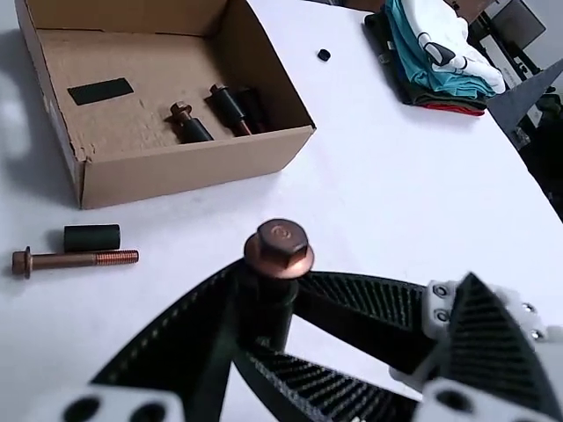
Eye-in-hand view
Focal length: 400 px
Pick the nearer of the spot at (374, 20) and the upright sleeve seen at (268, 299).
The upright sleeve seen at (268, 299) is closer.

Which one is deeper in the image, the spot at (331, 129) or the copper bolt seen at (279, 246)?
My answer is the spot at (331, 129).

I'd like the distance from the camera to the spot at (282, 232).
Roughly 11.6 cm from the viewpoint.

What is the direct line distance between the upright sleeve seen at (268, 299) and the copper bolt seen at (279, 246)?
Roughly 1.8 cm.

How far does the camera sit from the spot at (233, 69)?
The depth is 41.0 cm.

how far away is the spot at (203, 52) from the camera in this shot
I'd say 41.8 cm.

